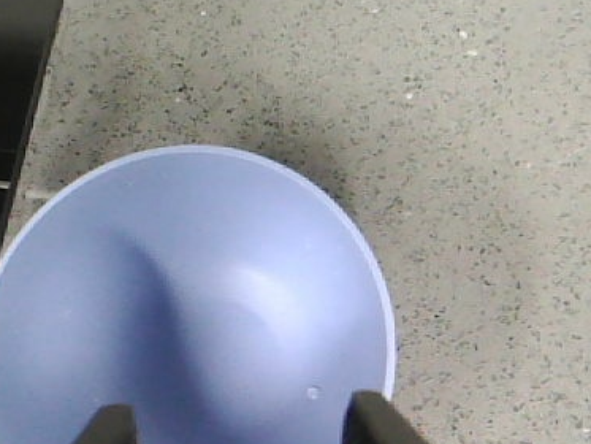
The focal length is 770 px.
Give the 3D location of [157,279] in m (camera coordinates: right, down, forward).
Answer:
(-0.059, 0.025, 0.331)

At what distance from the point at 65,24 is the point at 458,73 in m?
0.199

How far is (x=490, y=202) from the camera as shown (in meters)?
0.352

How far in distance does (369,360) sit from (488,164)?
0.417 feet

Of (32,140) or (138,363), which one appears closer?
(138,363)

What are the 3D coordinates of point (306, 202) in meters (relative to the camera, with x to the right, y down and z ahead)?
(0.004, -0.007, 0.285)

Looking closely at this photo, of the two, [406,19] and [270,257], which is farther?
[406,19]

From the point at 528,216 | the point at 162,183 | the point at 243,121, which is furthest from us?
the point at 243,121

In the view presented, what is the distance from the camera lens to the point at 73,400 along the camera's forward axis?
30.5cm

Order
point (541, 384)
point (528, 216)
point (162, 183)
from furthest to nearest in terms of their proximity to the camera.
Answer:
point (528, 216) → point (541, 384) → point (162, 183)

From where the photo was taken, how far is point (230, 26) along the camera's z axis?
15.42 inches

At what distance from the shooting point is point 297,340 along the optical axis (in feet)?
1.064

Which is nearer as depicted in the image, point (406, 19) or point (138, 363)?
point (138, 363)

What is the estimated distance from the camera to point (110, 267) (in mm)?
315

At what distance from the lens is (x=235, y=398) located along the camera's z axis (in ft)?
1.057

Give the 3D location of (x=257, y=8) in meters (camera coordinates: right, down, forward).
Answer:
(-0.019, -0.107, 0.394)

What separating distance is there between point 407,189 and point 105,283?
14.1cm

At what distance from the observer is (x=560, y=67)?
1.225ft

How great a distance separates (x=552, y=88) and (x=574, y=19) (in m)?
0.038

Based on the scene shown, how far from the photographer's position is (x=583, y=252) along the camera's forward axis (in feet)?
1.123

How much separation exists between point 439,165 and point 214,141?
0.105m

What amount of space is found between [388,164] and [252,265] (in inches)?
3.21

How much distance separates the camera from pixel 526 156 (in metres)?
0.359
